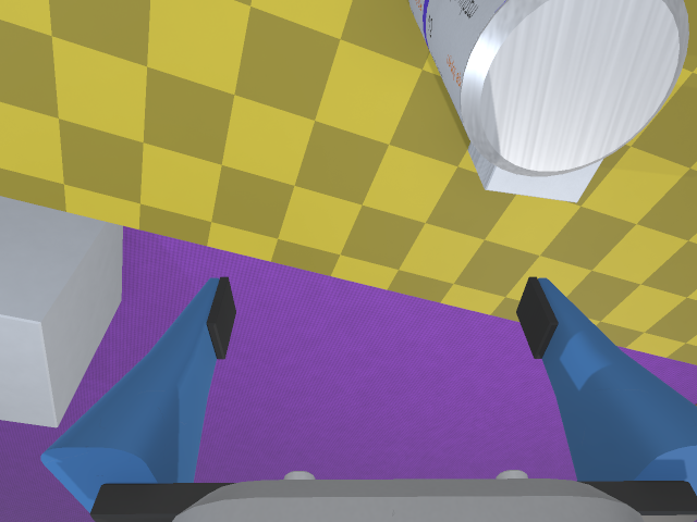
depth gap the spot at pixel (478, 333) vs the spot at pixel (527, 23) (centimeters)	171.5
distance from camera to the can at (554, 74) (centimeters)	10.6
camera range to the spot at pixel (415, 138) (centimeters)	26.1
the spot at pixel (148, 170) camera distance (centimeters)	27.3
